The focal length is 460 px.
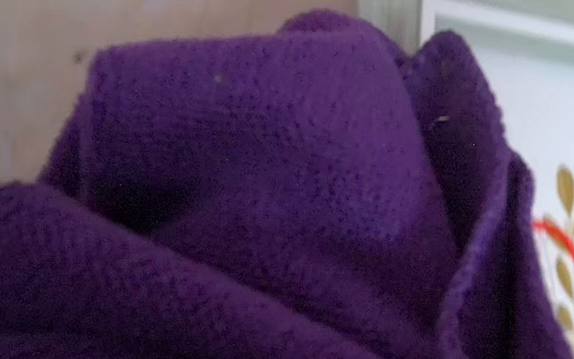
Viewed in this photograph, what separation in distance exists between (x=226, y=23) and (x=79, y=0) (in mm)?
36

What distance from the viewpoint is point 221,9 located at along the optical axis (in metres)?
0.139

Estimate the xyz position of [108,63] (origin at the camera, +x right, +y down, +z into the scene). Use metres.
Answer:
(-0.028, -0.017, 0.087)

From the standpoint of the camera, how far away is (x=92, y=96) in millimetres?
87

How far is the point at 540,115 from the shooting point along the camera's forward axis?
0.127 meters

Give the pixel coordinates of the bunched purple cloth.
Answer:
(198, 324)

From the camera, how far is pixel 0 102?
0.134 metres

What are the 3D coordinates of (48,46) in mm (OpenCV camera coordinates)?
(-56, -30, 137)

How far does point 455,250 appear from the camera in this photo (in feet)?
0.269

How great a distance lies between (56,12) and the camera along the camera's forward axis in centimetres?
13.8

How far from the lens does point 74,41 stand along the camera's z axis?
137 mm

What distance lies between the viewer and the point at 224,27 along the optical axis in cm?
13.8
